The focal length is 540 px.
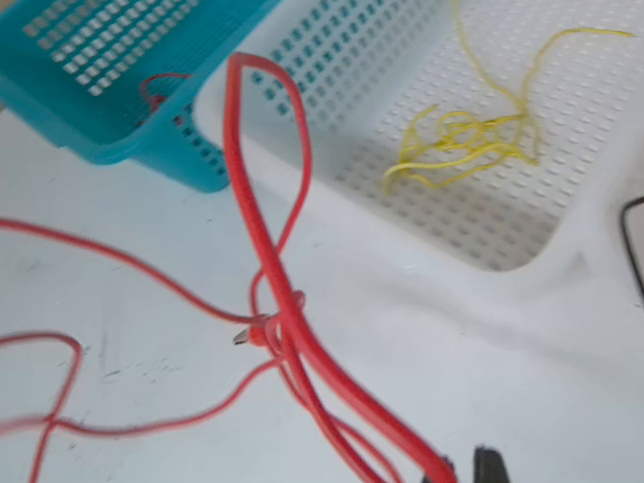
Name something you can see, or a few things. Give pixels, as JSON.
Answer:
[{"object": "small knot", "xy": [270, 326]}]

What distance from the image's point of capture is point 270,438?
357 millimetres

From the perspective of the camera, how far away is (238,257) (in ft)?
1.42

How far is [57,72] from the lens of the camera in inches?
21.88

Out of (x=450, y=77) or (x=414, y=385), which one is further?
(x=450, y=77)

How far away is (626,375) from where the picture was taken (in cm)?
27.5

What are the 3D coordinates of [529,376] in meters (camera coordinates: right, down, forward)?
(0.120, 0.073, 0.300)

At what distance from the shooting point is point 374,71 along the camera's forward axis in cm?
42.7

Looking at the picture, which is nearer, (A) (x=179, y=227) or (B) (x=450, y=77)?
(B) (x=450, y=77)

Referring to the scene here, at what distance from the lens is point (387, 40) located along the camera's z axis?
426 millimetres

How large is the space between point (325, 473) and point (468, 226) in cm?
16.3

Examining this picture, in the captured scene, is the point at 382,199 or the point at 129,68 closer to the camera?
the point at 382,199

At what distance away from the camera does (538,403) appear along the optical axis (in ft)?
0.96

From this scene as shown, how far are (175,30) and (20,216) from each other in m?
0.21

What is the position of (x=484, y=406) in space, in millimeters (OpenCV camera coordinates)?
(94, 88, 306)

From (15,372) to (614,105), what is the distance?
47.1 centimetres

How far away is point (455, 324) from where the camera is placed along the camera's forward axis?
334mm

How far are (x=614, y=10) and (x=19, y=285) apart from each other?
526 mm
